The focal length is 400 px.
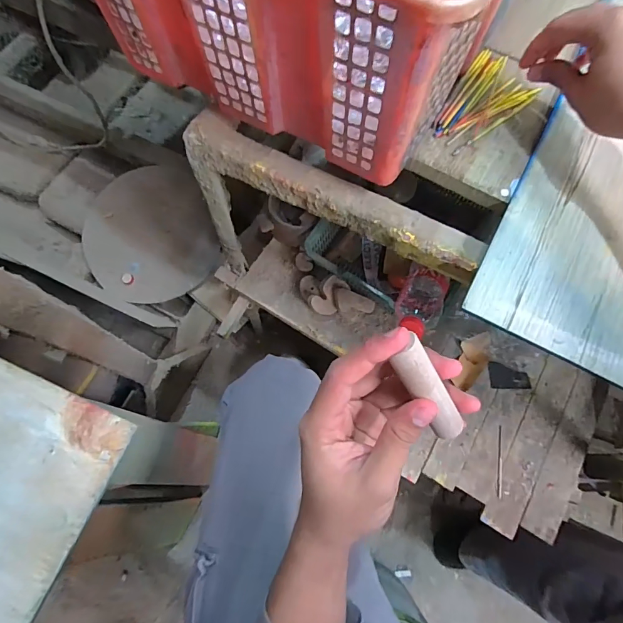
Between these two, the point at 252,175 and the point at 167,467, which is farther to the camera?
the point at 167,467

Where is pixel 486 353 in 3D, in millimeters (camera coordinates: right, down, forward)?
(277, 66, 628)

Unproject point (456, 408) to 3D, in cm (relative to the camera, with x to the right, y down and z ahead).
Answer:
(8.7, 5.8, 23.7)

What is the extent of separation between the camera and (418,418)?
0.722ft

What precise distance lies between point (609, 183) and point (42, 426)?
481 mm

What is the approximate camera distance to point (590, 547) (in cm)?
54.8

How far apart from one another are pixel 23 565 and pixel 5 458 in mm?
61

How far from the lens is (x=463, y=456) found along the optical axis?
0.589 meters

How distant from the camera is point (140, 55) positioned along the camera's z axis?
15.22 inches

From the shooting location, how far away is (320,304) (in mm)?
636

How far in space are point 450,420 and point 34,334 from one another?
1.278ft

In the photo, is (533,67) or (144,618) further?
(144,618)

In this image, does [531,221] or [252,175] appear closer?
[531,221]

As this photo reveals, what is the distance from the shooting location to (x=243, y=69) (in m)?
0.321

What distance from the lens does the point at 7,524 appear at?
0.748ft

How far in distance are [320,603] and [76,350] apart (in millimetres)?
392

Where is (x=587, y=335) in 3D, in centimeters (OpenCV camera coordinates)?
(21.2, 1.8, 30.4)

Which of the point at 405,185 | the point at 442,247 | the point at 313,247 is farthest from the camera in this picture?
the point at 405,185

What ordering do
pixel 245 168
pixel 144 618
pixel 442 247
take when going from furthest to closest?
1. pixel 144 618
2. pixel 245 168
3. pixel 442 247

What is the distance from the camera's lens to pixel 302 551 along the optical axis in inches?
9.78

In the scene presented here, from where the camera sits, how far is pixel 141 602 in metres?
0.799

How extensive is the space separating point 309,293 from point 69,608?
79.4cm

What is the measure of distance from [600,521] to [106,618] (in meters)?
1.021
